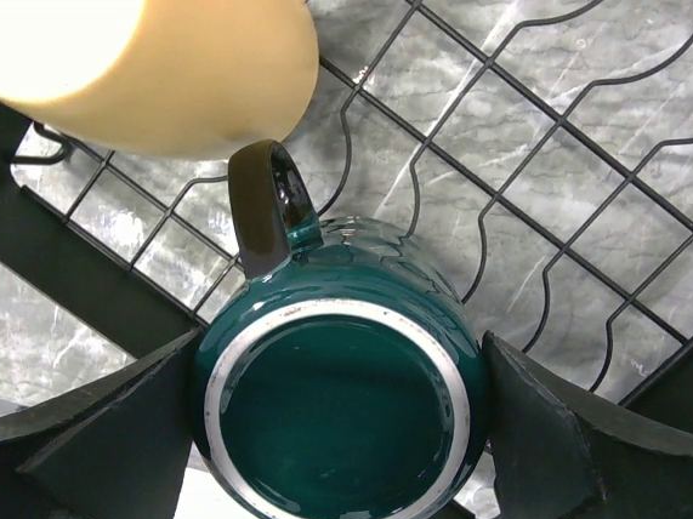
If every pixel's x were replaced by width minus x, which side would the beige mug located at (x=192, y=79) land on, right or left?

Right.

If a divider is placed between the beige mug located at (x=192, y=79) and the teal-green mug located at (x=340, y=394), on which side of it in the image does the teal-green mug located at (x=340, y=394) end up, left or right?

Right.

